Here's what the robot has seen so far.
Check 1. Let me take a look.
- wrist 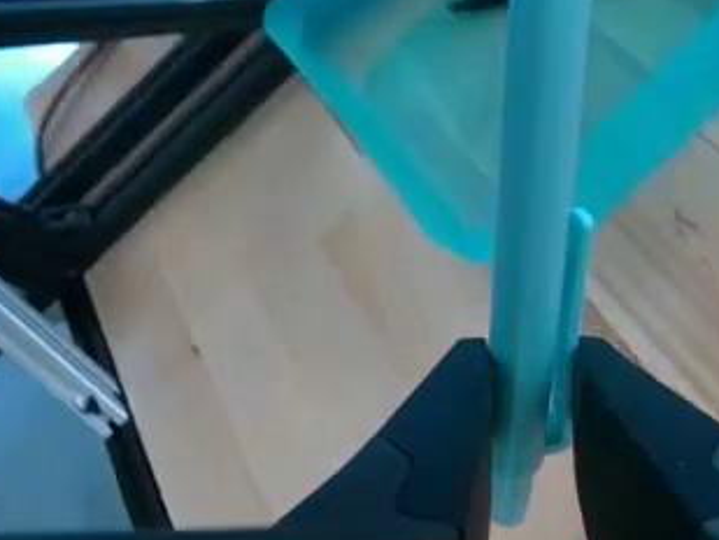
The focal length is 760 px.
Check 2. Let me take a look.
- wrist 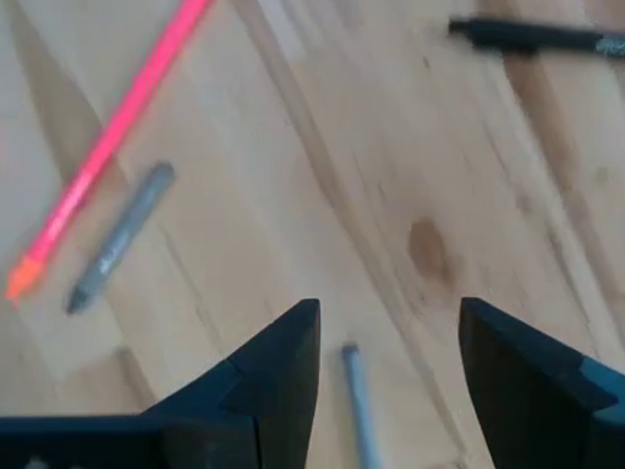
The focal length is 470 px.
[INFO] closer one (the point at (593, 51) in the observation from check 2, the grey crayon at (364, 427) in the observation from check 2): the point at (593, 51) in the observation from check 2
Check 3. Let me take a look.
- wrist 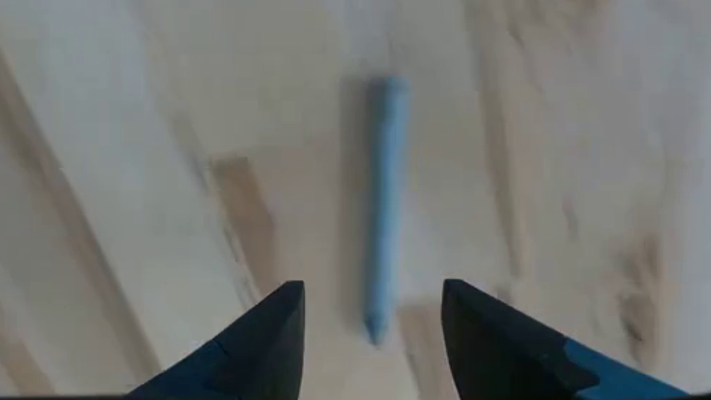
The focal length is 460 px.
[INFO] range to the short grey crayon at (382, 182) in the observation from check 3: 141 mm
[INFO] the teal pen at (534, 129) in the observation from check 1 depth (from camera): 83 mm
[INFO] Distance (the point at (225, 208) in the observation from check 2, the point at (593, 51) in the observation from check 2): 182 mm
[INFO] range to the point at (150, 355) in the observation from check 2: 241 mm
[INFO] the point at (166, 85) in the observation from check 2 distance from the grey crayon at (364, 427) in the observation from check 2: 191 mm
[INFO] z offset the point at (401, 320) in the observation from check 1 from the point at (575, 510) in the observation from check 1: 71 mm
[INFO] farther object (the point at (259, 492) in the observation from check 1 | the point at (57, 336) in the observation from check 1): the point at (57, 336) in the observation from check 1
